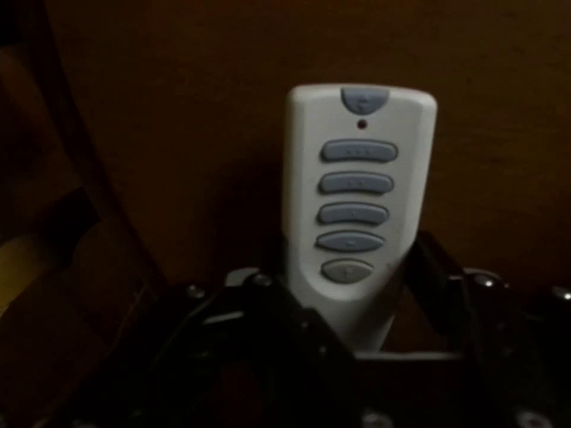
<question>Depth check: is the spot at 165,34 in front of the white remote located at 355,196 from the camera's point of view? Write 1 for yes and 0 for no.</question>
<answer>0</answer>
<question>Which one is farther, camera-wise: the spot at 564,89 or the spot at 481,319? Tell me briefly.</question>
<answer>the spot at 564,89</answer>
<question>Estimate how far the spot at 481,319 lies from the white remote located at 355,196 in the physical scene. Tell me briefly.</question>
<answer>Around 2.1 inches.</answer>
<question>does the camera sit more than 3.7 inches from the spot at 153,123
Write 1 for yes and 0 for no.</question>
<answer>1</answer>
